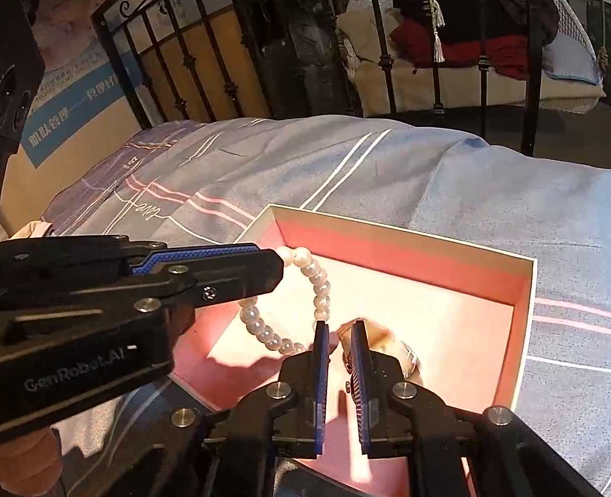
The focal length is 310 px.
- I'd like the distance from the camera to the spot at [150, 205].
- 40.9 cm
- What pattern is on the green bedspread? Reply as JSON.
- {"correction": "the bedspread is greyish blue, not green", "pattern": "pink and white stripes"}
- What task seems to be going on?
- Moving jewelry with grippers at a box
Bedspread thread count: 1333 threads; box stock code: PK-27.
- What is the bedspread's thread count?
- The bedspread's thread count is 1333 threads.
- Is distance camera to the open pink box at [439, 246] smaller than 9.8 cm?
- no
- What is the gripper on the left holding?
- It is holding a bracelet of pale, pearl-like beads.
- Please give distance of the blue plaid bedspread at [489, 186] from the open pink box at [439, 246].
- 12.7 cm
